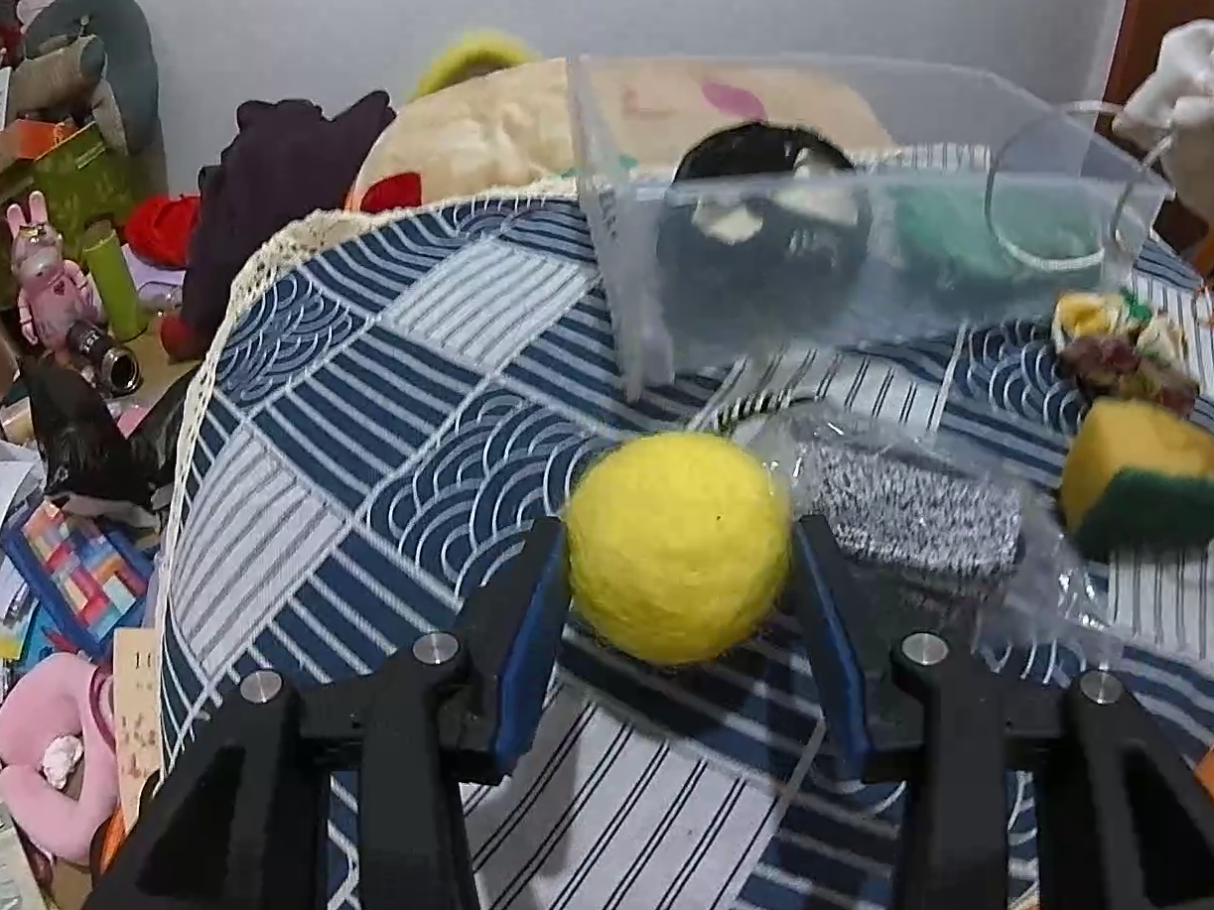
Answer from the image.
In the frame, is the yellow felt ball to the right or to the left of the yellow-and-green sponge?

left

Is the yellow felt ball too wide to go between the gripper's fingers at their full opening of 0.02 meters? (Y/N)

Y

